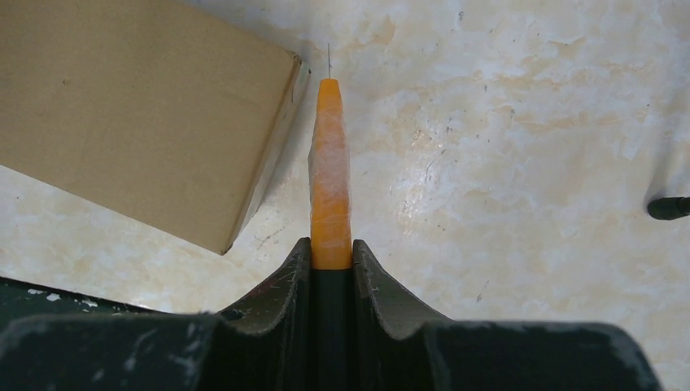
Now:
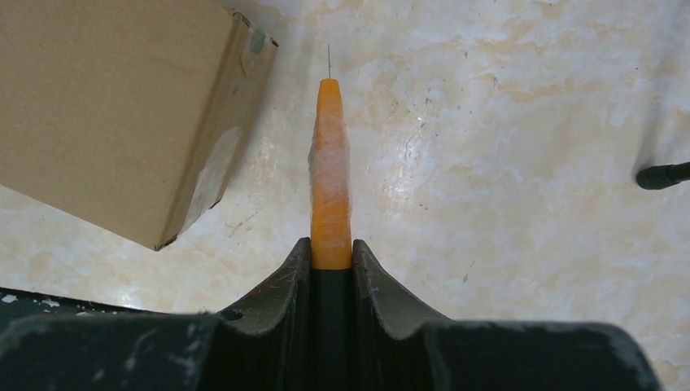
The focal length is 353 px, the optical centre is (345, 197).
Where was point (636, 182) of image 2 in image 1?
[647, 212]
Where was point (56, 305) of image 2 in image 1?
[94, 305]
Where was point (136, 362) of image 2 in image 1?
on the gripper
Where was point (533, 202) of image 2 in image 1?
[546, 227]
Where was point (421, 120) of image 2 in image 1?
[441, 147]
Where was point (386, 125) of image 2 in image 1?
[409, 150]
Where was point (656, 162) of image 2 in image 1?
[667, 194]
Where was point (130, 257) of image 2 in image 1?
[165, 264]
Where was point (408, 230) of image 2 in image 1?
[425, 250]
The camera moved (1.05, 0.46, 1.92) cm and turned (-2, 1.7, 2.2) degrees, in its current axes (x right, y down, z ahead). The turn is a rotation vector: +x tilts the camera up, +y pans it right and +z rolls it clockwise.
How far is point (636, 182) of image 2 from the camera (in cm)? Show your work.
In image 1: (647, 212)
Lens distortion: small
Without the rotation = (647, 212) rotated by (2, -1.7, -2.2) degrees = (629, 188)
Shift in x = 629 - 636 = -7 px, too small to triangulate
Depth by eye: about 28.8 cm
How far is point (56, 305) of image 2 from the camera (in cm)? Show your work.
In image 1: (94, 305)
Lens distortion: small
Without the rotation = (94, 305) rotated by (2, -1.7, -2.2) degrees = (85, 304)
Shift in x = 85 - 56 = 29 px
Pixels from centre = 85 - 345 = -260 px
Depth = (focal length * move right - pixels from centre * move ahead) / shift = (353 * 1.05 - (-260) * 1.92) / 29 = (370.65 - (-499.2)) / 29 = 869.85 / 29 = 30.0 cm
